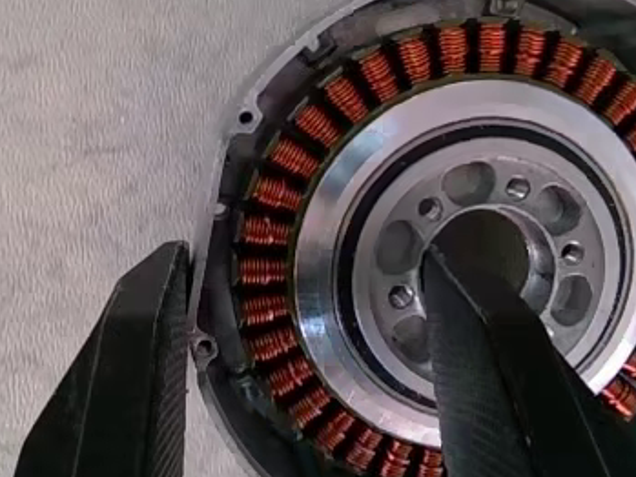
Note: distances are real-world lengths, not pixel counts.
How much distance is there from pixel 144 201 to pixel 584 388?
86 millimetres

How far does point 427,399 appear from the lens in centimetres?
11.0

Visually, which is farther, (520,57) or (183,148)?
(183,148)

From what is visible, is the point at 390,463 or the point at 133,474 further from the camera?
the point at 390,463

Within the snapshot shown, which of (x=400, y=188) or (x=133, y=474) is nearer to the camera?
(x=133, y=474)

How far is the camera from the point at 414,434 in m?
0.110

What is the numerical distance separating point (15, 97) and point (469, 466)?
0.100 m

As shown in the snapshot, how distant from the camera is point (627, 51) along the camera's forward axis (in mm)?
115

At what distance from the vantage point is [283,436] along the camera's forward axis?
0.109 meters

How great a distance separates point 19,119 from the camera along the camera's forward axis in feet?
0.424

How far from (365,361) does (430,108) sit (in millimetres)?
37

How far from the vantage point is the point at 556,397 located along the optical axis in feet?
0.243

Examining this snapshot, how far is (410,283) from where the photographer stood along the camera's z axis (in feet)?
0.353

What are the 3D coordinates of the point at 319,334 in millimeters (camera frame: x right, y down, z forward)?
(0, 14, 107)

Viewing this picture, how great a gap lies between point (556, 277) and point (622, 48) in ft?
0.123

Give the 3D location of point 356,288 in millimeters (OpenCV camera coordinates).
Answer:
(5, 7, 109)

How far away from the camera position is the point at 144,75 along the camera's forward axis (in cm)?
13.5

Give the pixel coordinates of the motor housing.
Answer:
(483, 255)
